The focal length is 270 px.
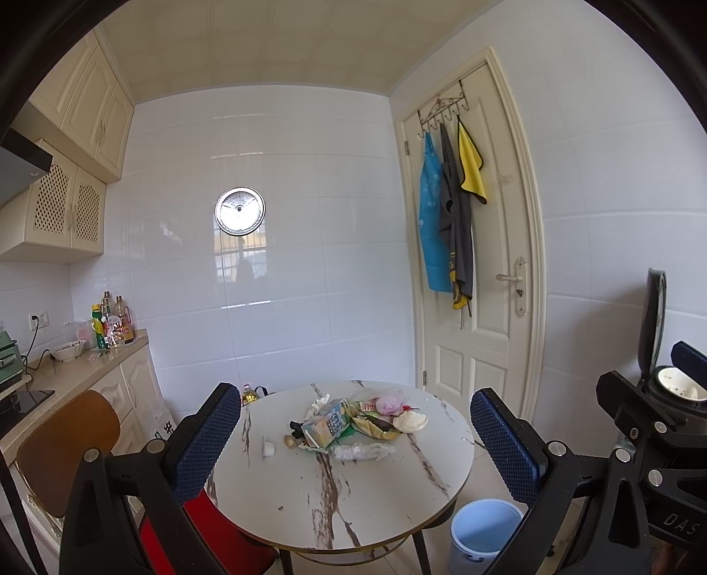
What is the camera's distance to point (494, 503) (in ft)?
2.114

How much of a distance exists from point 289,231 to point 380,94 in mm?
1201

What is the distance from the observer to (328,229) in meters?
1.488

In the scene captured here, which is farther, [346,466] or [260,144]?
[260,144]

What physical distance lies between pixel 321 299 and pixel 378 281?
1.175ft

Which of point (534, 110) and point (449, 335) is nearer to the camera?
point (534, 110)

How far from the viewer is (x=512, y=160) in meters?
0.858

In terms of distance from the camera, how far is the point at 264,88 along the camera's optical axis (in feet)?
4.008

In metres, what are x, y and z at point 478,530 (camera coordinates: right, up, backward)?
(0.411, -0.759, -0.662)

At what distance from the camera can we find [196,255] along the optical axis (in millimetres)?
1230

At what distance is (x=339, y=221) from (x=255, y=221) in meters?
0.462

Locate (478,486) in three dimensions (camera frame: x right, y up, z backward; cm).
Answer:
(53.5, -79.3, -97.6)

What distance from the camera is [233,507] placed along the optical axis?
303 mm

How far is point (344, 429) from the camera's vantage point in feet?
1.621

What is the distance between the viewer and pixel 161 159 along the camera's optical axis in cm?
106.7

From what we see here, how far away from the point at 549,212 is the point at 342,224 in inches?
42.31

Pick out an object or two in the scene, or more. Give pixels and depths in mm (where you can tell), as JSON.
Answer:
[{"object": "small white cup", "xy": [268, 448], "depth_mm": 463}, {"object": "blue-green carton", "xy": [329, 424], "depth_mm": 464}, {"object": "pink bag", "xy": [389, 405], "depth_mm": 554}, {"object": "red seat", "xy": [207, 531]}, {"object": "counter", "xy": [89, 371]}, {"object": "crumpled clear plastic bag", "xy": [363, 450]}]

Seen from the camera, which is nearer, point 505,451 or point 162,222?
point 505,451
